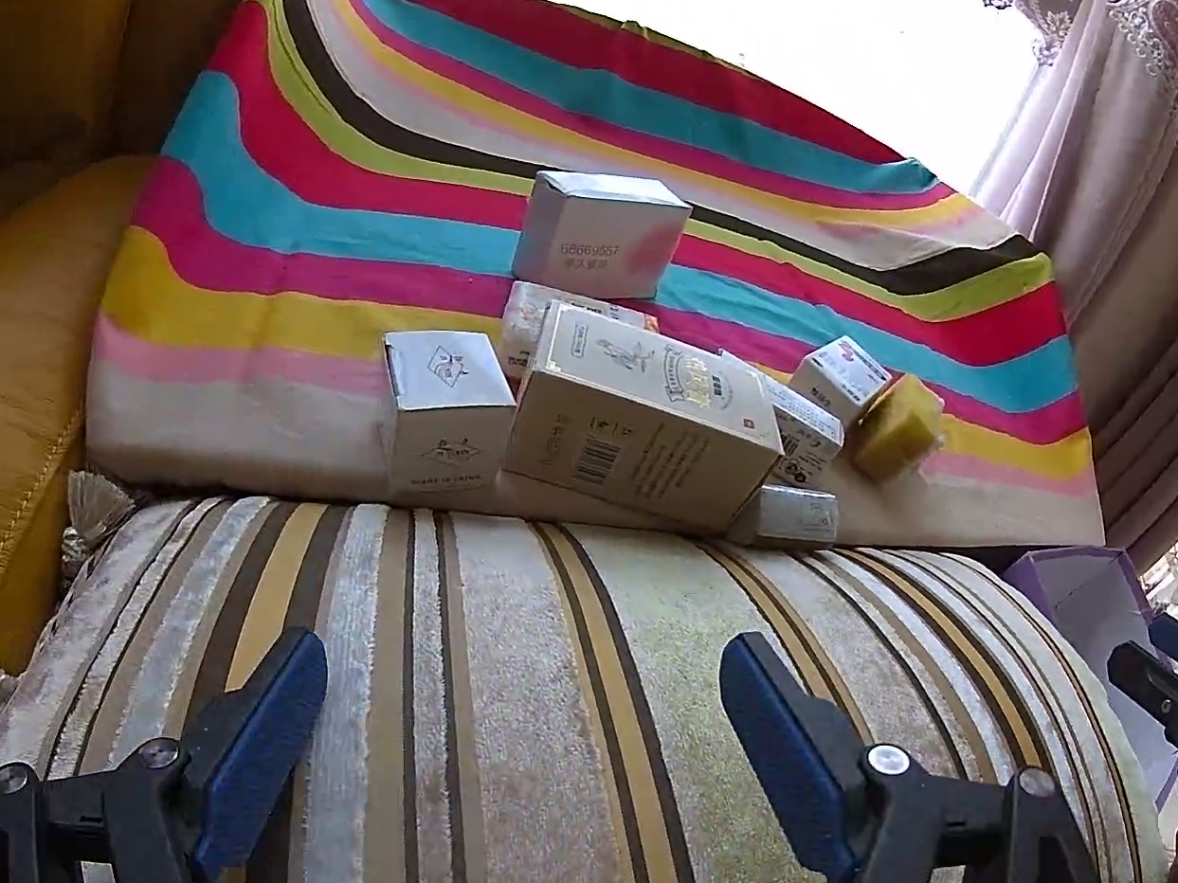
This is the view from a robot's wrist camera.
Prompt: what is distance of the pale blue box at [600, 234] to the camera
[inches] No need to be exact. Number only.
Response: 11

Prompt: what is distance of the large cream carton to the camera
[inches] No need to be exact. Number only.
Response: 8

Prompt: what is distance of the yellow sponge to the camera
[inches] No need to be exact. Number only.
Response: 10

Prompt: what is distance of the striped cushion to the camera
[inches] No need to be exact. Number only.
Response: 5

Prompt: what is distance of the white cube box at [446, 409] to the camera
[inches] No need to be exact. Number only.
Response: 7

Prompt: what is distance of the rainbow-striped cloth to the camera
[inches] No need to be exact. Number only.
Response: 13

Prompt: Can u tell how long the white cube box at [446, 409] is
[inches] No need to be exact. Number only.
Response: 2

Prompt: width check, the white cube box at [446, 409] vs 0.7 in: is it wider
Response: yep

